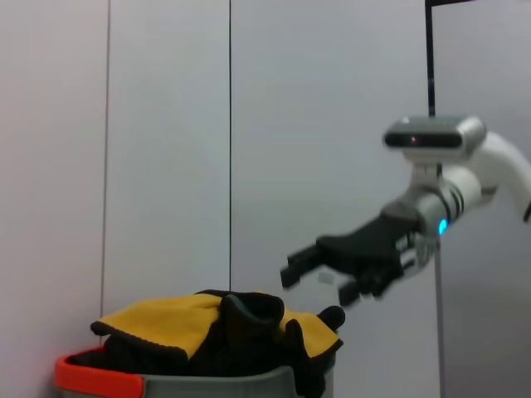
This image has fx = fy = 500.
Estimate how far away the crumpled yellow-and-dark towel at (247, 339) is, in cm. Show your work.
Actual span ≈ 27.4 cm
Opposite edges: (99, 319), (335, 352)
Apparent span = √((335 − 99)² + (352 − 319)²) = 238 px
Depth = focal length × actual span / apparent span = 500 × 27.4 / 238 = 57.6 cm
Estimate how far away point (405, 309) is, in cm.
89.6
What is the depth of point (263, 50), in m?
1.04
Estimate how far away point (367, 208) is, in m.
0.93
